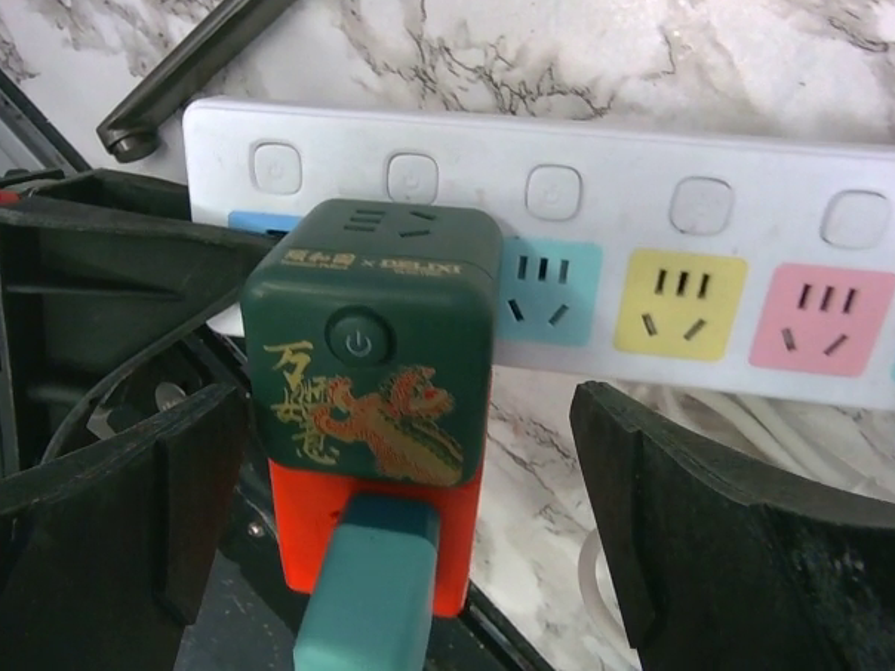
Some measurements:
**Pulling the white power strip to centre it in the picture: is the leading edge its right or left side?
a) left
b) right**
a) left

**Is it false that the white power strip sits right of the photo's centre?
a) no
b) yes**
a) no

